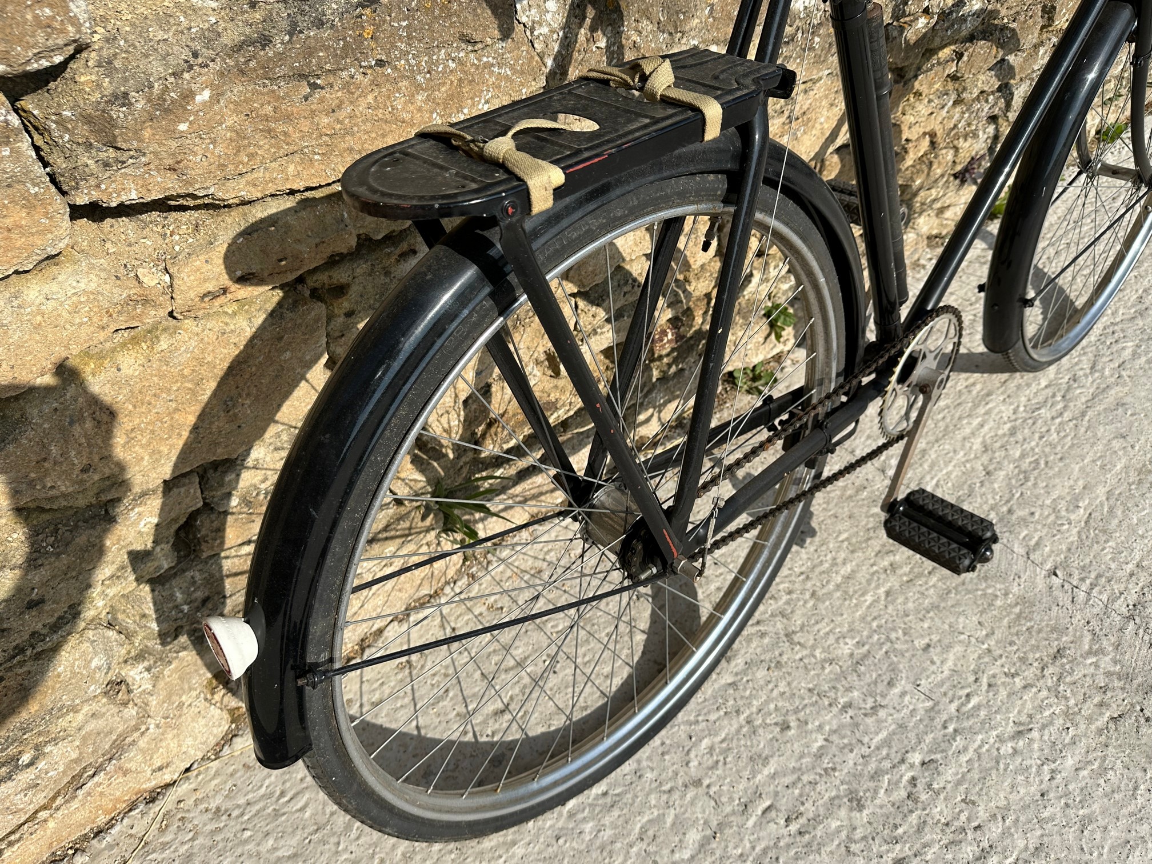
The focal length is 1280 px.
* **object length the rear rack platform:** 314 mm
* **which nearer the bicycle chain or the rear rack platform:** the rear rack platform
